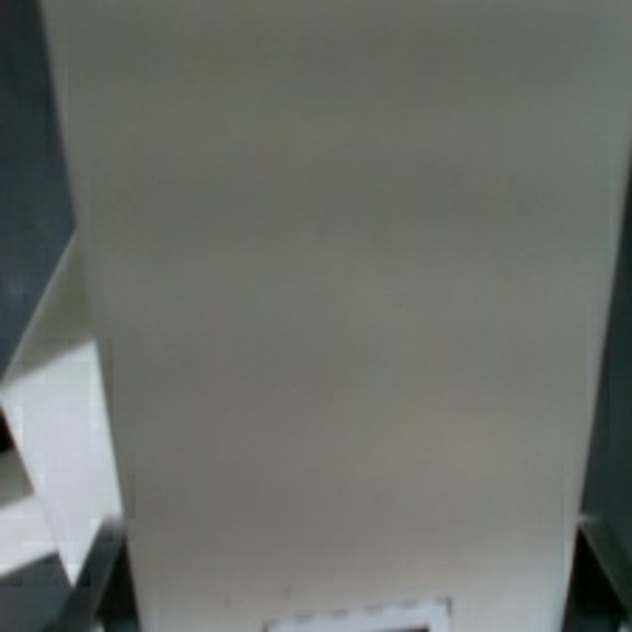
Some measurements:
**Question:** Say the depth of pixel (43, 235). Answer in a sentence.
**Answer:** Pixel (43, 235) sits 212 millimetres from the camera.

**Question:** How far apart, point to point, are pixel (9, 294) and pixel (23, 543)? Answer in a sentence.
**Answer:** The straight-line distance between pixel (9, 294) and pixel (23, 543) is 68 millimetres.

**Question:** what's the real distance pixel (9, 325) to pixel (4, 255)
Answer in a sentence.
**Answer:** Between pixel (9, 325) and pixel (4, 255), the distance is 21 millimetres.

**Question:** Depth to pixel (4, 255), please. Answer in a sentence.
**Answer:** From where the picture was taken, pixel (4, 255) is about 211 millimetres away.

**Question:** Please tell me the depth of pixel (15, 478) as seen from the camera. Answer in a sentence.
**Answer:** Pixel (15, 478) lies at roughly 222 millimetres from the camera.

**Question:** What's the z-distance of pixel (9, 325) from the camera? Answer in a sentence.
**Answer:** In this image, the depth of pixel (9, 325) is roughly 219 millimetres.

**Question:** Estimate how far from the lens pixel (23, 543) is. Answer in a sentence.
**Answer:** From the viewpoint of this photo, pixel (23, 543) is 218 millimetres away.

